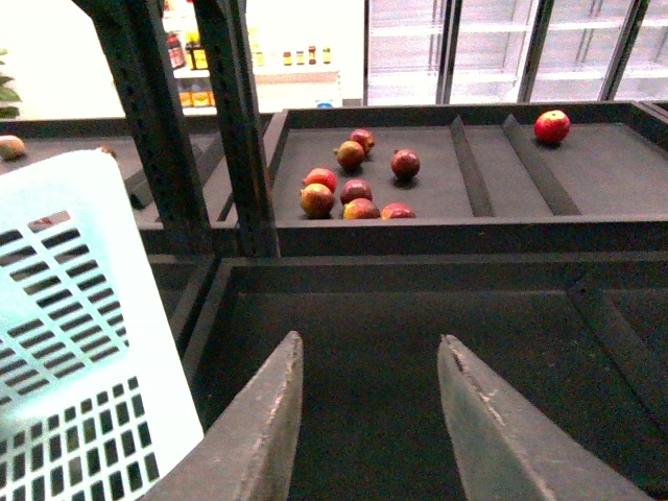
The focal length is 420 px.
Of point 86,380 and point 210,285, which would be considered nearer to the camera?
point 86,380

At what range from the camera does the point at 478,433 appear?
0.252 ft

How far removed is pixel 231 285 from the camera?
75.9 cm

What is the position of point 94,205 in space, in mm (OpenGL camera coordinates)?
(-159, 33, -272)

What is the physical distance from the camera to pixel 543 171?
1.091 m

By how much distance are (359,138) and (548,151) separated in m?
0.575

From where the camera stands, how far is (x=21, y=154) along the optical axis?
4.562 feet

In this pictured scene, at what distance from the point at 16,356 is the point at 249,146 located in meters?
0.459

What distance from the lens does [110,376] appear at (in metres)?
0.373

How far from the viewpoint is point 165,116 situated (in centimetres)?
67.2

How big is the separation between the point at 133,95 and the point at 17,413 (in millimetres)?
480

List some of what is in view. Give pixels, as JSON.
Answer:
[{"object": "dark shelf", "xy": [418, 303]}]

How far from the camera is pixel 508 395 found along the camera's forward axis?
0.075 m

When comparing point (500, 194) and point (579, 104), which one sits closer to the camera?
point (500, 194)

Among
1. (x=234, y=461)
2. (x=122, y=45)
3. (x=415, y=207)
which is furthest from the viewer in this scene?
(x=415, y=207)

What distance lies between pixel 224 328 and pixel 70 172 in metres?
0.470

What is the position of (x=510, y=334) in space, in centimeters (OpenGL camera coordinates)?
(29.8, -13.4, -70.0)

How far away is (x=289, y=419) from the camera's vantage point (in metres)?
0.083
